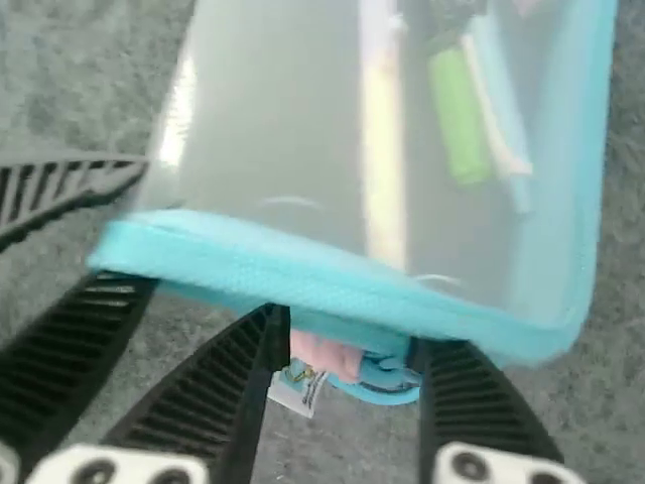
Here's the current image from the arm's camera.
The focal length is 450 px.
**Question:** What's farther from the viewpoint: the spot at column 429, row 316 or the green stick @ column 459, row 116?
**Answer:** The green stick @ column 459, row 116.

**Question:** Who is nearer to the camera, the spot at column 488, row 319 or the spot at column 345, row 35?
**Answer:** The spot at column 488, row 319.

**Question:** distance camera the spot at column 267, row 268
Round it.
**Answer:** 12 cm.

